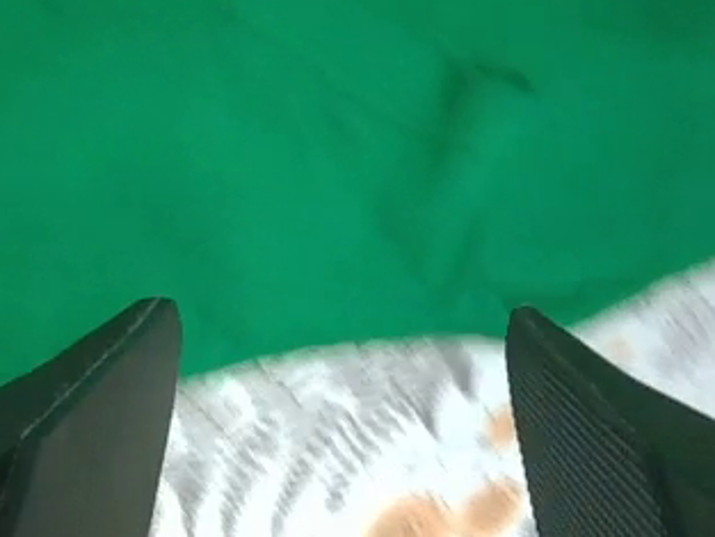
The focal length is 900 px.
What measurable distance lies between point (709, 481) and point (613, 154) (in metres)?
0.244

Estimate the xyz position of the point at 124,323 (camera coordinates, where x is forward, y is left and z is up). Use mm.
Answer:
(132, 34, -8)

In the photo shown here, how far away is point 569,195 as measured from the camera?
30.5cm

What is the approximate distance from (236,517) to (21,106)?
15.1 centimetres

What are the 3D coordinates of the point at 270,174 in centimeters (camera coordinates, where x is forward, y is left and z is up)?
(24.6, 2.4, 2.6)

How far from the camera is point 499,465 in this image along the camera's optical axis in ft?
1.132

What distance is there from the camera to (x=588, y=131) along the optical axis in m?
0.298

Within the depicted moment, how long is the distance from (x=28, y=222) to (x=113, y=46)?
48 mm

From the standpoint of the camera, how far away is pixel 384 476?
1.044 ft

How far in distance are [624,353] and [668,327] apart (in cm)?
2.3

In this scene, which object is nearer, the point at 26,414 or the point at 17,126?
the point at 26,414

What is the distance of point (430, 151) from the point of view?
26.9 cm

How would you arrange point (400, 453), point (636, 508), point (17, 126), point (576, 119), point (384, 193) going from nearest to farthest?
point (636, 508) < point (17, 126) < point (384, 193) < point (576, 119) < point (400, 453)

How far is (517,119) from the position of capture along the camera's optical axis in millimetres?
281

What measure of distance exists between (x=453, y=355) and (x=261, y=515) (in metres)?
0.083

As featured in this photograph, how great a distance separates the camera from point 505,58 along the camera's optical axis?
0.885 feet

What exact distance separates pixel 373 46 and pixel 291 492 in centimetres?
14.8

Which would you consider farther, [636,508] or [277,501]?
[277,501]

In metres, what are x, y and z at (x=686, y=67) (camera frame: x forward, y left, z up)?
(0.308, -0.114, 0.070)

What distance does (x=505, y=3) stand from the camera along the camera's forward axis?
10.30 inches

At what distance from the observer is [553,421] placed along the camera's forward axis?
0.365ft

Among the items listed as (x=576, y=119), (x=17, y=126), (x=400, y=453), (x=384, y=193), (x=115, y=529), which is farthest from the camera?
(x=400, y=453)

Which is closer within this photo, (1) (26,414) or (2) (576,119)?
(1) (26,414)
